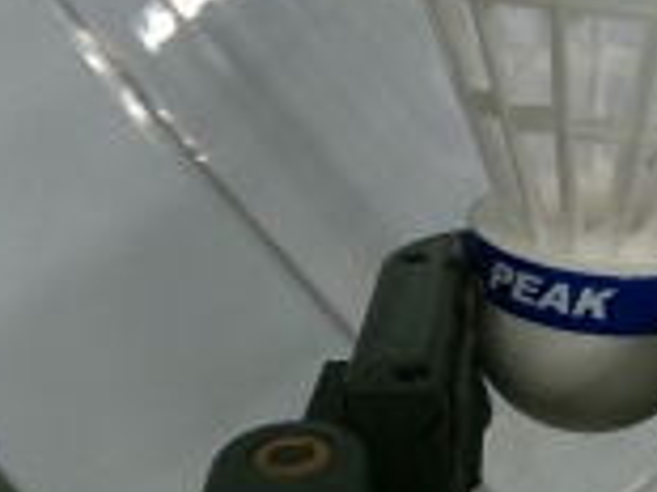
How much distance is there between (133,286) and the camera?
0.21 m

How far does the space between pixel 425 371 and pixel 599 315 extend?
0.02m

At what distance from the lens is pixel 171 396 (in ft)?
0.68

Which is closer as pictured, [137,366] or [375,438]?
[375,438]

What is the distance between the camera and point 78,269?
0.688 ft

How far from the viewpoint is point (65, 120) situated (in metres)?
0.21

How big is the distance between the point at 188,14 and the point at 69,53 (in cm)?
2.6

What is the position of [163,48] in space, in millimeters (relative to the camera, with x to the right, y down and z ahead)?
(-33, -41, 202)

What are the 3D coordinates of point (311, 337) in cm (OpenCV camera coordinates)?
(-0.3, 2.0, 20.2)

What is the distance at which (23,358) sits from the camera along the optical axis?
0.21 metres

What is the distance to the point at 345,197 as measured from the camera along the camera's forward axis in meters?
0.20

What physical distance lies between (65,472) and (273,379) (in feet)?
0.17

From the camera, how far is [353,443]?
0.241ft

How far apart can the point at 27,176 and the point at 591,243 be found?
0.502 feet

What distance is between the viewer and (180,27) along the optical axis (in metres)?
0.20

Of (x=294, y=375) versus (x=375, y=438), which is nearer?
(x=375, y=438)

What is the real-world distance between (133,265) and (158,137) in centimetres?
2.8

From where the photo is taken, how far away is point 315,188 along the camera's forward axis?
19.9cm

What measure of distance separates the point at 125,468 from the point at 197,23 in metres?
0.10

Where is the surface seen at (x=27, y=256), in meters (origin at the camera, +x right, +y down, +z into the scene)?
(-0.063, 0.003, 0.211)
